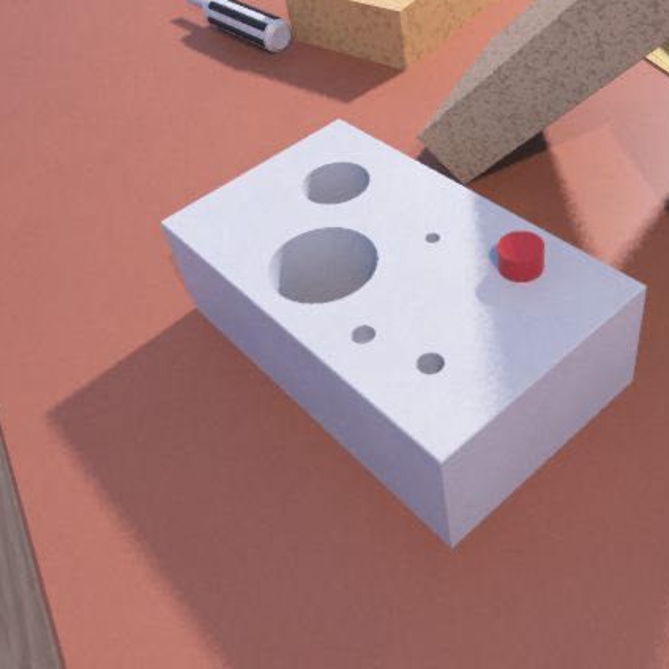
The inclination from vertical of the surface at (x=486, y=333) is 90 degrees.
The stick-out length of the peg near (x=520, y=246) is 0.4 in.
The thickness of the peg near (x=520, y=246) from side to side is 0.6 in.
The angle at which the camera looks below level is 47 degrees.
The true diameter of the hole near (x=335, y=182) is 1.1 in.
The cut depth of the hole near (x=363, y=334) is 0.3 in.
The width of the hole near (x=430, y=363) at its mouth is 0.3 in.
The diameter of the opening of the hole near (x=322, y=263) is 1.6 in.
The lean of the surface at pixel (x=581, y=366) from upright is 0 degrees.
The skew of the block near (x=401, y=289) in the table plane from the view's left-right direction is 51 degrees.
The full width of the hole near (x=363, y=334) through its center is 0.3 in.
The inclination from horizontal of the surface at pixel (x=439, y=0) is 90 degrees.
